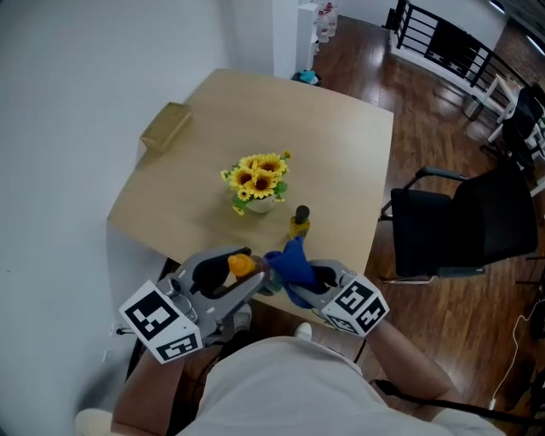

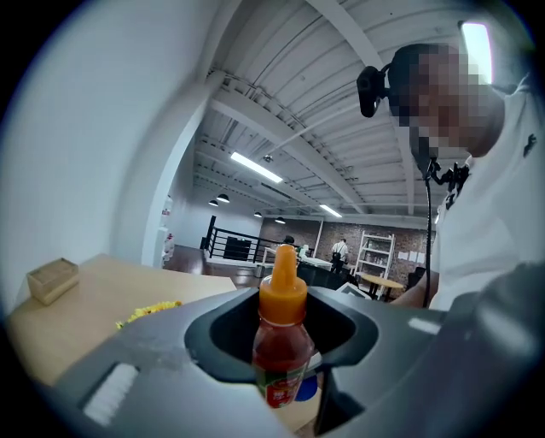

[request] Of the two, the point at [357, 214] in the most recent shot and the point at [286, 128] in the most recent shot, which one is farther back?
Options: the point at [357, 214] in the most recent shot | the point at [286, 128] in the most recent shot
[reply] the point at [357, 214] in the most recent shot
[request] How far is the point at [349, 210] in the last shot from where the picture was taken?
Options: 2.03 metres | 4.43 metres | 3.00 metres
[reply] 4.43 metres
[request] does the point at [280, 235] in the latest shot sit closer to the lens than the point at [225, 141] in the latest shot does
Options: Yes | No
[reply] No
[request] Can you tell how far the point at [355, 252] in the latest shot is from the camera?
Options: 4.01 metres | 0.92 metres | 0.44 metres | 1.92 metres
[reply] 4.01 metres
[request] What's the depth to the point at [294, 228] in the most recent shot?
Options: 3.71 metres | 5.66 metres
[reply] 5.66 metres
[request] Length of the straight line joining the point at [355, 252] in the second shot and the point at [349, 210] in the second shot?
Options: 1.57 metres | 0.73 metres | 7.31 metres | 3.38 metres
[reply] 1.57 metres
